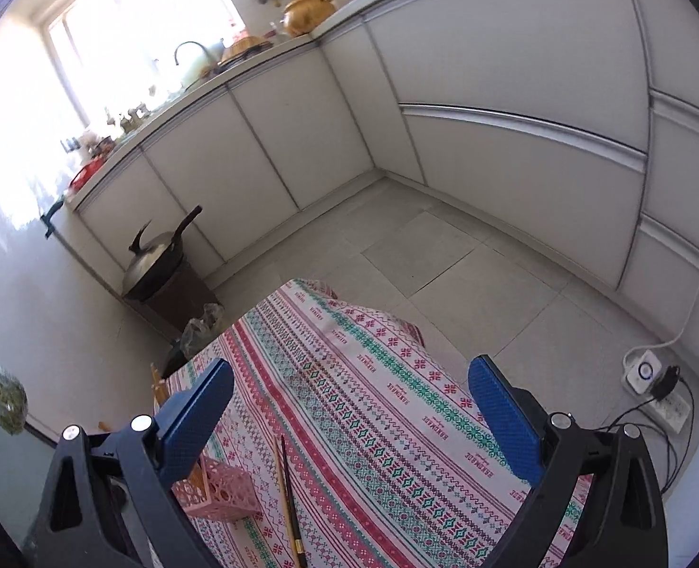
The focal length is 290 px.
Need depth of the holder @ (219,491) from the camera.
Around 25.8 centimetres.

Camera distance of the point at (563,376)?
Depth: 47.1 centimetres.

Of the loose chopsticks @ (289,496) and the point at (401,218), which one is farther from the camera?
The point at (401,218) is deeper.

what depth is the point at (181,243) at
91.8 centimetres from the camera.

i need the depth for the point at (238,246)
The point at (238,246) sits about 120.7 centimetres away.

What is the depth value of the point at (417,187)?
I'd say 112.4 centimetres.

